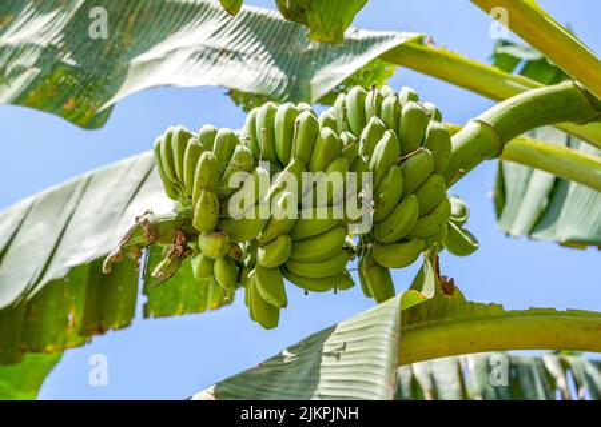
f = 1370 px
Q: How much distance lies between the banana fruit cluster @ x=313, y=196 and point x=558, y=338, point to point (m)? A rough figure will do. Use a full sentence.
A: The direct distance between the banana fruit cluster @ x=313, y=196 and point x=558, y=338 works out to 0.4 m.
Q: Work out how far point x=294, y=128 is from the camera's viewpoint. Use m. A rough figure will do. Use a full sentence.
A: The camera sees point x=294, y=128 at a depth of 2.0 m.
Q: How far would I have to move to get from the large green leaf @ x=326, y=362 to point x=327, y=218 in a straight line (m)? A rough figure will do. Use a full sentence.
A: The distance of the large green leaf @ x=326, y=362 from point x=327, y=218 is about 0.2 m.
Q: depth from camera for the unripe banana @ x=321, y=282
Use m. A rough figure will do. Use a full sentence.
A: The distance between the lens and the unripe banana @ x=321, y=282 is 2.0 m.
Q: Point x=175, y=178 from the unripe banana @ x=321, y=282, distance (m)? A rough figure will do. Use a full sentence.
A: The direct distance between point x=175, y=178 and the unripe banana @ x=321, y=282 works out to 0.3 m.
Q: Let me know the depth of the large green leaf @ x=326, y=362. Use m. A rough figure will do. Use a full sentence.
A: Looking through the camera, the large green leaf @ x=326, y=362 is about 1.8 m away.
